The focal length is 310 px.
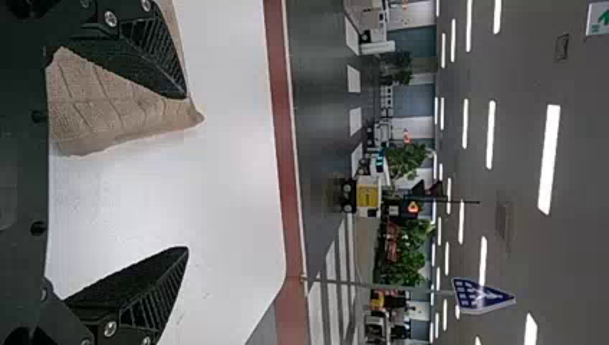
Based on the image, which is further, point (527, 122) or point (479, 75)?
point (479, 75)

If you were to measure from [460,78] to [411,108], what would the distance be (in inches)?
224.51

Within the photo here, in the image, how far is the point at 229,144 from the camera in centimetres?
46.2

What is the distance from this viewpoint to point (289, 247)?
321.1 cm

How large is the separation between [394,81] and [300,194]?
1176.6 centimetres

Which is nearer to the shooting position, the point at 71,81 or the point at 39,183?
the point at 39,183

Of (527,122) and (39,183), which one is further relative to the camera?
(527,122)

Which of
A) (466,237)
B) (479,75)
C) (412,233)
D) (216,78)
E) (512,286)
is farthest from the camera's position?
(412,233)

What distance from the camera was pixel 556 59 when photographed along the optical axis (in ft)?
10.95

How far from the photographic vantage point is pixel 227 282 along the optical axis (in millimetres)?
456

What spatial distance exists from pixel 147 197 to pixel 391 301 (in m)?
10.39

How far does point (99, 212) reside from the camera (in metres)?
0.26

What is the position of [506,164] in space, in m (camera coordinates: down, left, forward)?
(-0.106, -3.196, 5.021)

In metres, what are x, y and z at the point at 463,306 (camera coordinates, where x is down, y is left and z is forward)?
(1.185, -1.345, 2.703)

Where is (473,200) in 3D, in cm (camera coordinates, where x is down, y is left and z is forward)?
(68.9, -384.7, 727.8)

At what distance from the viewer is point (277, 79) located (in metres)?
2.91

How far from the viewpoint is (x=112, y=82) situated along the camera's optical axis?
0.862 ft

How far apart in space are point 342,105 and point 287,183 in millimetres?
3203

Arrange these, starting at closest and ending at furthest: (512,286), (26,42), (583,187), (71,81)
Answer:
(26,42) → (71,81) → (583,187) → (512,286)

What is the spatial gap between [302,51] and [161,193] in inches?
139.78

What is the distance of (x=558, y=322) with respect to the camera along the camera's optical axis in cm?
341.8

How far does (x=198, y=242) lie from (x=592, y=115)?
11.922 feet

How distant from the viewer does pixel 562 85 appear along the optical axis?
3.28 meters
